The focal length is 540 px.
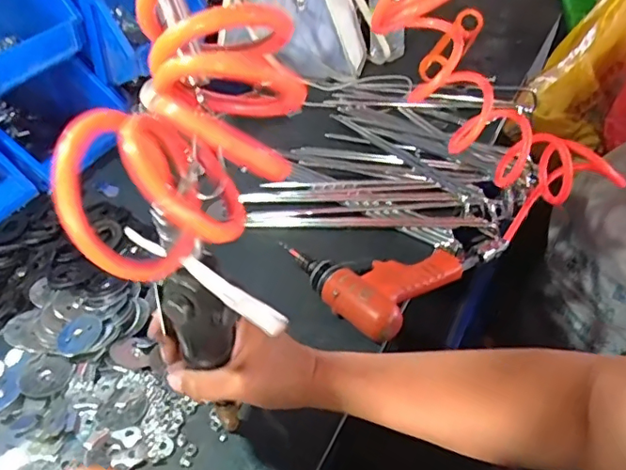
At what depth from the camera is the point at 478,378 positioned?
38.4 cm

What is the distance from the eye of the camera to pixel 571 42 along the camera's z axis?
3.168ft

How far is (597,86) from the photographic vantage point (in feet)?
3.335

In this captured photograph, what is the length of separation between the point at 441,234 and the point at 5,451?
48.8cm

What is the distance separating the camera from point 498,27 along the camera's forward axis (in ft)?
3.620

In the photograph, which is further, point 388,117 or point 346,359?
point 388,117

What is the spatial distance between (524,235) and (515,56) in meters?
0.405

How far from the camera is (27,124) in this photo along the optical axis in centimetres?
97.6

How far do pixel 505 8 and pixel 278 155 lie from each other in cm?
67.8

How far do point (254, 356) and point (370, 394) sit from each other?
0.294 ft

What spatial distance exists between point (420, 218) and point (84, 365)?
0.406m

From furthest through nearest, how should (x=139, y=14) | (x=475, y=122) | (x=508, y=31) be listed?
(x=508, y=31) → (x=475, y=122) → (x=139, y=14)

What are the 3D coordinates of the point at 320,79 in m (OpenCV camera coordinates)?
(0.013, -0.281, 0.969)

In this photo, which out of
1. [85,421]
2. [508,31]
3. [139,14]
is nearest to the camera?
[139,14]

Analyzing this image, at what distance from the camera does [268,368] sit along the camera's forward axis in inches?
14.80

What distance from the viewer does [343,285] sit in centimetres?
53.5

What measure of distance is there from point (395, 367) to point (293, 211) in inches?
13.58

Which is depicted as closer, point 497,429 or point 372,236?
point 497,429

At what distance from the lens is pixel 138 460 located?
45.2 centimetres

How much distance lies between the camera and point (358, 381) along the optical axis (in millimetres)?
389

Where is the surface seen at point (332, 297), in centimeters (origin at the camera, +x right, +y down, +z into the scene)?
(1.9, 6.3, 53.7)

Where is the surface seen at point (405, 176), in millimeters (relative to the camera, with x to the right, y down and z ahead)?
(124, -79, 720)

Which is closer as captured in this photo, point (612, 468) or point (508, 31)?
point (612, 468)
